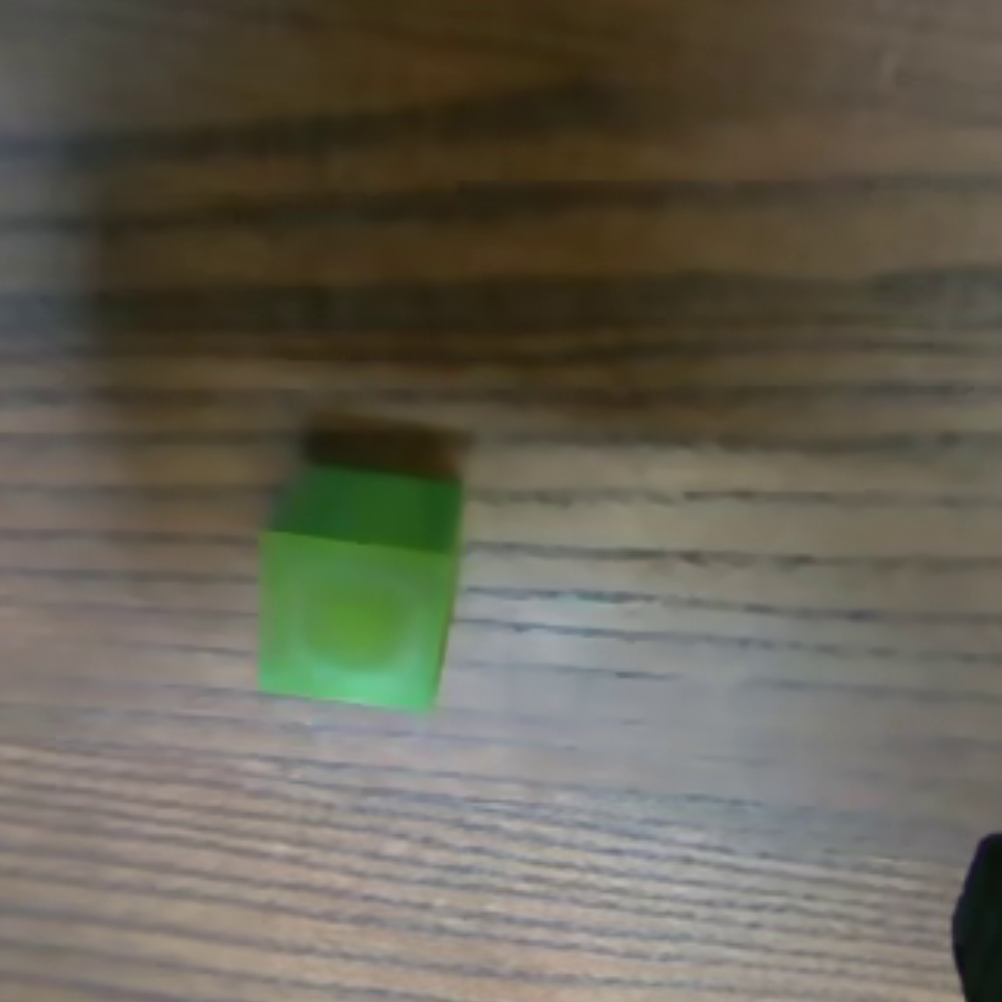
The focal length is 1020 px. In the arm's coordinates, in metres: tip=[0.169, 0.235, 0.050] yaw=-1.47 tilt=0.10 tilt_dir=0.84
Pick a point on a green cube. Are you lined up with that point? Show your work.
Green cube: pixel (359, 543)
Where the gripper would land: (502, 583)
Gap right in the picture ≈ -0.017 m
Gap up in the picture ≈ 0.018 m
Picture right, in the arm's axes = (cos(yaw), sin(yaw)) = (cos(-1.47), sin(-1.47)) = (0.101, -0.995)
Picture up, in the arm's axes = (-sin(yaw), cos(yaw)) = (0.995, 0.101)
Move = gap right × picture right + gap up × picture up = -0.017 × (0.101, -0.995) + 0.018 × (0.995, 0.101) = (0.016, 0.019) m
Target = tip + move = (0.169, 0.235) + (0.016, 0.019) = (0.185, 0.254) m
Length of the move = √(0.016² + 0.019²) = 0.025 m
Lined up (within 0.02 m)? 0.025 ≥ 0.02, so no
